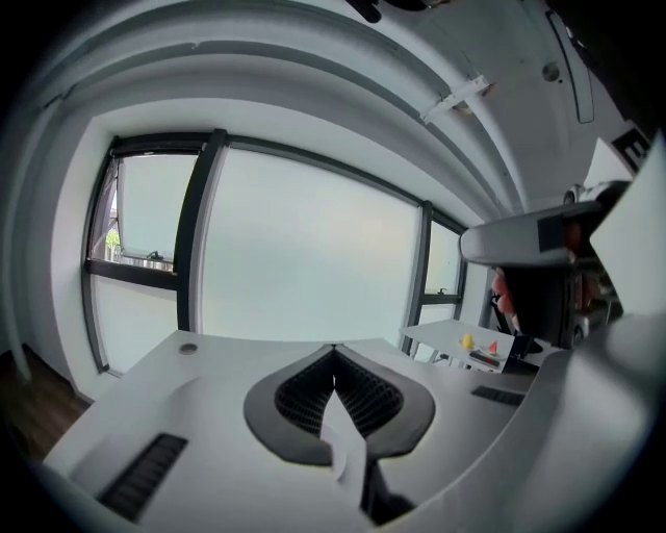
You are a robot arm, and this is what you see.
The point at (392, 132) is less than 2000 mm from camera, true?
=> yes
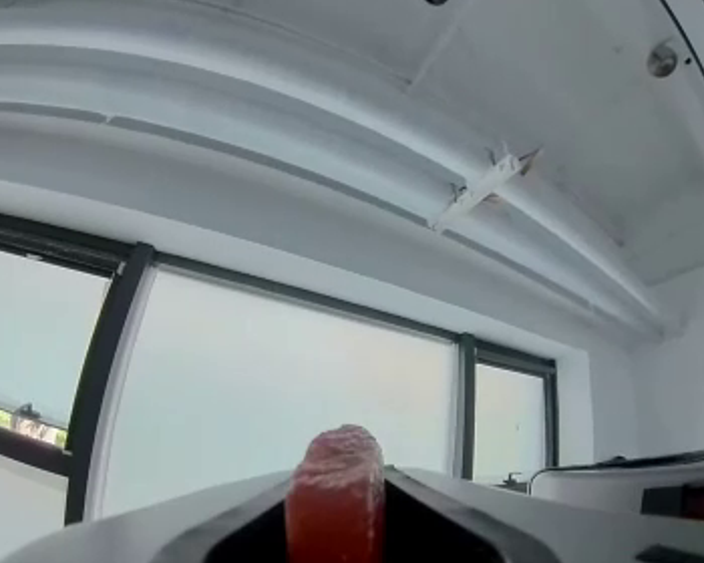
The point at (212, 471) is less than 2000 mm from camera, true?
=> yes
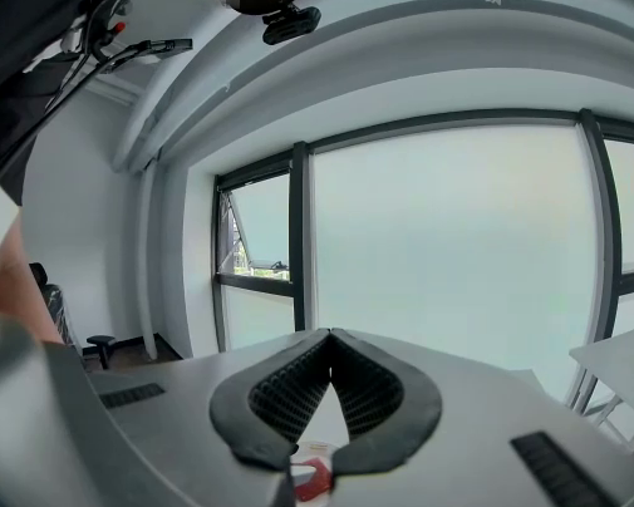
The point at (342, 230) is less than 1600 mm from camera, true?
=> yes
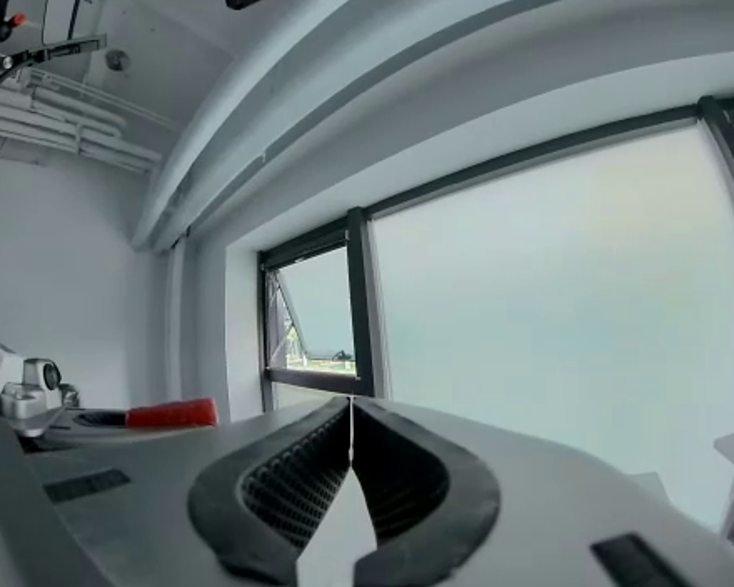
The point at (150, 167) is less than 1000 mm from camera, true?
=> no
